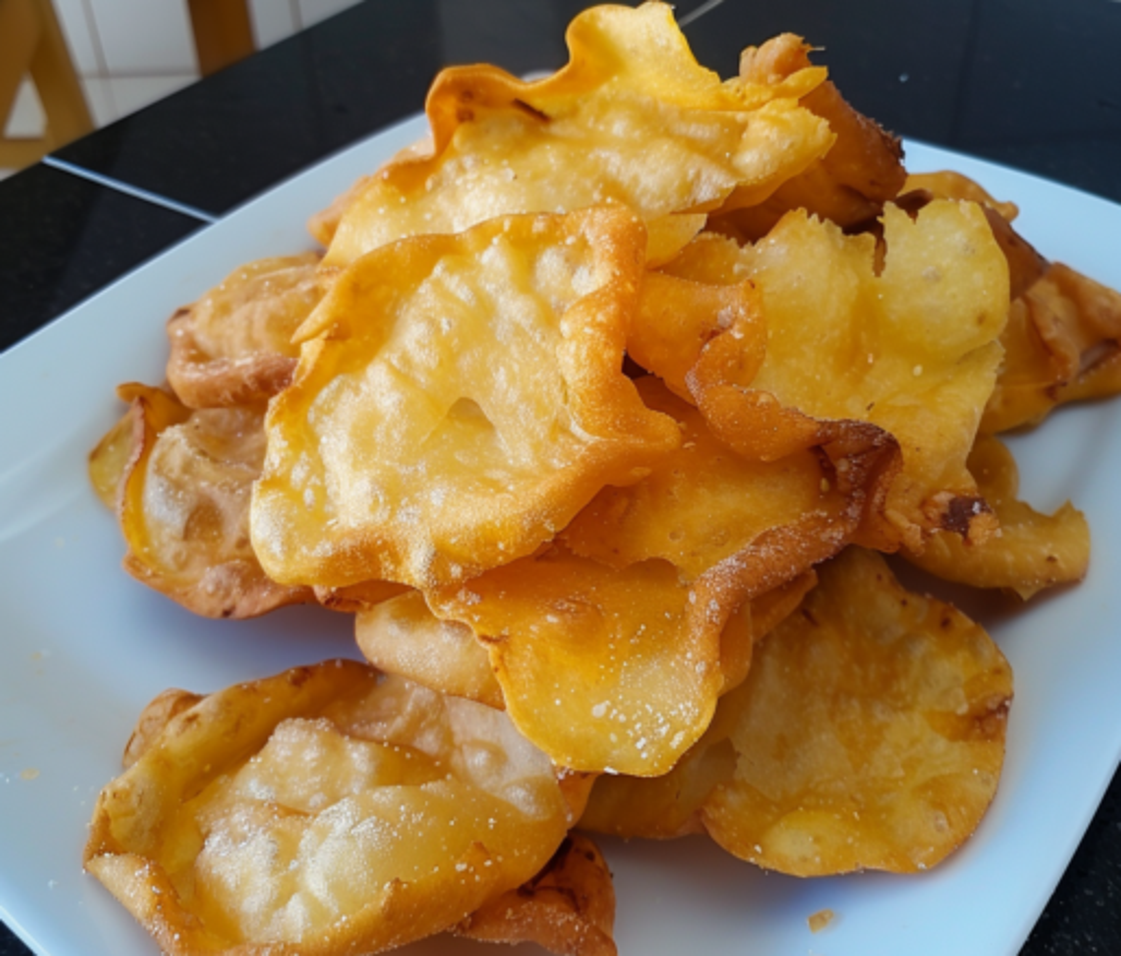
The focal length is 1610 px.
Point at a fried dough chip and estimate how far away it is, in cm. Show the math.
Pixel: (653, 596)
Endpoints: (513, 719), (875, 457)
Size in the image = sqrt((875 - 513)^2 + (719 - 457)^2) = 447 px
Actual size ≈ 8.0 cm
Depth = focal length * actual size / size in the image = 1610 * 8.0 / 447 = 28.8 cm
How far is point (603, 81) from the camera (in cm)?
33.8
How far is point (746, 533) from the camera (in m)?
0.29
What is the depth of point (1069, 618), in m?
0.33
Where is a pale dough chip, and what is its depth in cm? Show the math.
Pixel: (459, 404)
Endpoints: (267, 566), (642, 247)
Size in the image = sqrt((642 - 267)^2 + (566 - 247)^2) = 492 px
Actual size ≈ 9.0 cm
Depth = focal length * actual size / size in the image = 1610 * 9.0 / 492 = 29.5 cm
